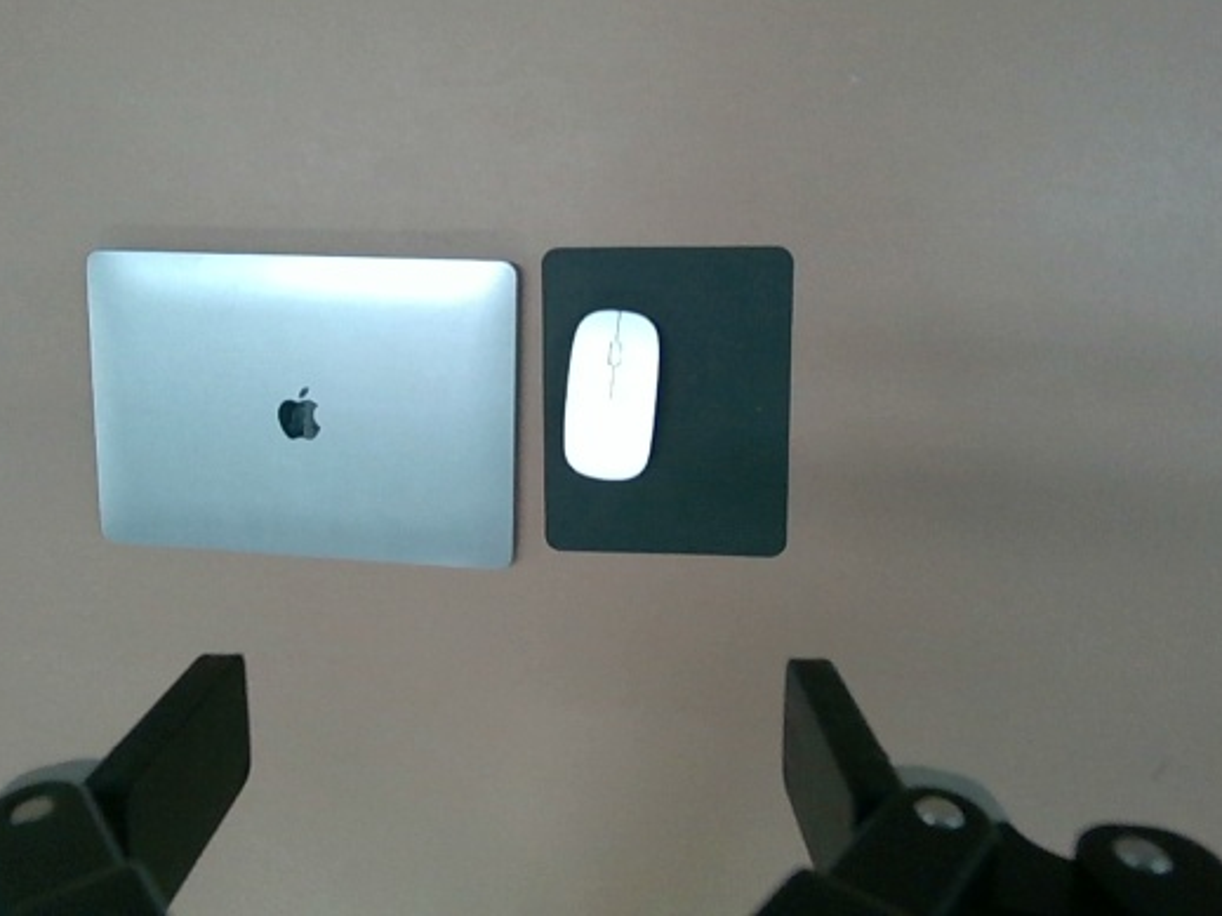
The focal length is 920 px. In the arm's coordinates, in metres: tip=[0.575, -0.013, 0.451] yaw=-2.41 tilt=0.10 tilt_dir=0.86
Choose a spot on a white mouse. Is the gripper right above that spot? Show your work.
White mouse: pixel (615, 352)
Spot straight below the gripper: (627, 386)
Offset right in the image ~ -0.008 m
Offset up in the image ~ 0.023 m
Image right, in the arm's axes = (cos(yaw), sin(yaw)) = (cos(-2.41), sin(-2.41)) = (-0.744, -0.668)
Image up, in the arm's axes = (-sin(yaw), cos(yaw)) = (0.668, -0.744)
Move = offset right * image right + offset up * image up = -0.008 * (-0.744, -0.668) + 0.023 * (0.668, -0.744) = (0.021, -0.012) m
Target = tip + move = (0.575, -0.013) + (0.021, -0.012) = (0.596, -0.025) m
Length of the move = sqrt(0.021**2 + (-0.012)**2) = 0.024 m
Lined up (within 0.02 m)? 0.024 >= 0.02, so no
